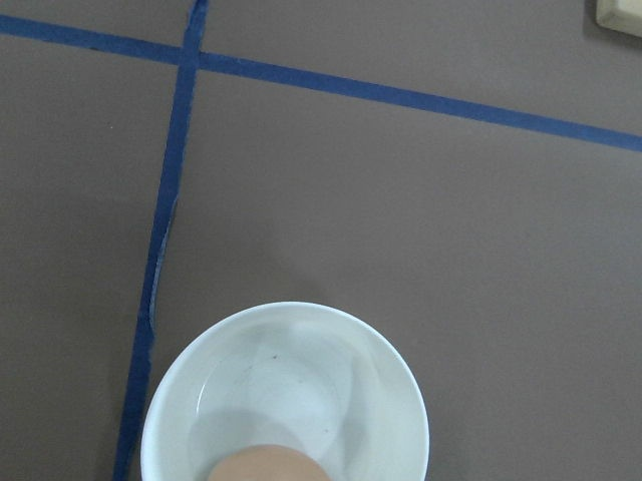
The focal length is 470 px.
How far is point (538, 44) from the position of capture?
28.5 centimetres

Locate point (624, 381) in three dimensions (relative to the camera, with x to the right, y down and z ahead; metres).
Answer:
(0.181, 0.082, 0.277)

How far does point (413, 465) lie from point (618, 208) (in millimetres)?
199

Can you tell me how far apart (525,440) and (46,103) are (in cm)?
31.3

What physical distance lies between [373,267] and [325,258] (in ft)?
0.089

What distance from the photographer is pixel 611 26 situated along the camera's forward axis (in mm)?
288

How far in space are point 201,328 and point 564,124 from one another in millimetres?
243

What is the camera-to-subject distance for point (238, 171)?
0.247 meters

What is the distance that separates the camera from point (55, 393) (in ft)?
0.734

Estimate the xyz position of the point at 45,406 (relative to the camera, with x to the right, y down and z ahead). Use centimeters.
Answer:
(-13.2, 7.8, 22.2)

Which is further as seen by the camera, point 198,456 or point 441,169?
point 441,169

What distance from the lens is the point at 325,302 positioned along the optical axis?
0.251 metres

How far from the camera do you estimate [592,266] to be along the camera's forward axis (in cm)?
27.9

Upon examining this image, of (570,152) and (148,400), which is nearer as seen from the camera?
(148,400)

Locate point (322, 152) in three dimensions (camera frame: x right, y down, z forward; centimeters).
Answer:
(0.1, -5.0, 25.6)

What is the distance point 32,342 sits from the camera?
224mm

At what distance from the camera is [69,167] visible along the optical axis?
0.234 m

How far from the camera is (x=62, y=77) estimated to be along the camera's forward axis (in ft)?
0.776

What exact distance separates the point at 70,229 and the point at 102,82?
0.077 meters

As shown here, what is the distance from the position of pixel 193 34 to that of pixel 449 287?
0.196 metres
